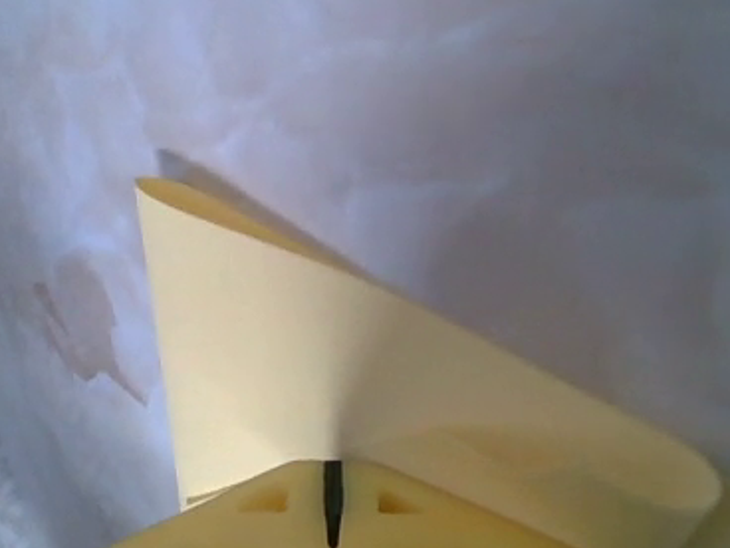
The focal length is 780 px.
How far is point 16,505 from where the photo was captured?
0.25 meters

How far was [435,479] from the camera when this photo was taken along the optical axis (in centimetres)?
8.5

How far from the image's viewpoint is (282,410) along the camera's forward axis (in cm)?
10.3

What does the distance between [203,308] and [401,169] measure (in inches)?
1.85

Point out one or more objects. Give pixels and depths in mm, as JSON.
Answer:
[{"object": "sheet", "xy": [274, 338], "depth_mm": 99}, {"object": "marbled table", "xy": [592, 20], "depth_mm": 54}]

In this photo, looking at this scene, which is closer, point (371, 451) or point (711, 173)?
point (711, 173)

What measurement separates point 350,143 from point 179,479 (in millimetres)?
82

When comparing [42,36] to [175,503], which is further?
[175,503]

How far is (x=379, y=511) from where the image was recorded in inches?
3.21

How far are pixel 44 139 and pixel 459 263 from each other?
0.311 ft

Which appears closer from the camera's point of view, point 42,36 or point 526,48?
point 526,48

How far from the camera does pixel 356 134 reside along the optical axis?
0.250ft

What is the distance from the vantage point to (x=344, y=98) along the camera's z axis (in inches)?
2.98

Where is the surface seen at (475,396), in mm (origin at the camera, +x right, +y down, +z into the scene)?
(10, 12, 76)

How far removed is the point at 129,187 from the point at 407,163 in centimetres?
5.9

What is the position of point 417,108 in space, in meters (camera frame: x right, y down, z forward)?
(0.005, -0.015, 0.069)

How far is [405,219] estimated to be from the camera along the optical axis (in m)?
0.07

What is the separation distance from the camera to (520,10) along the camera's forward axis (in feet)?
0.19
